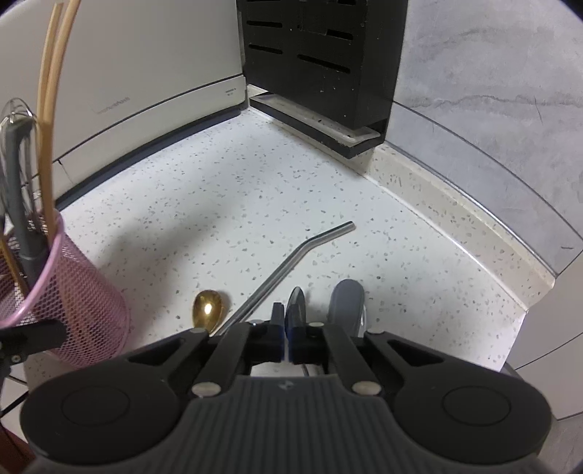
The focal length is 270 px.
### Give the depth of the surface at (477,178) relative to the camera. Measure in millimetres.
182 mm

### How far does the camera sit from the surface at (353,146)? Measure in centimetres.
22.0 cm

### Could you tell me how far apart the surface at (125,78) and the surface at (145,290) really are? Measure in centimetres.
24.2 cm

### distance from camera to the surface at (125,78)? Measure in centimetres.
23.1 cm

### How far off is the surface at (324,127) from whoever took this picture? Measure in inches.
9.2 in

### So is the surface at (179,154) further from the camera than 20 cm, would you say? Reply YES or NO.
YES

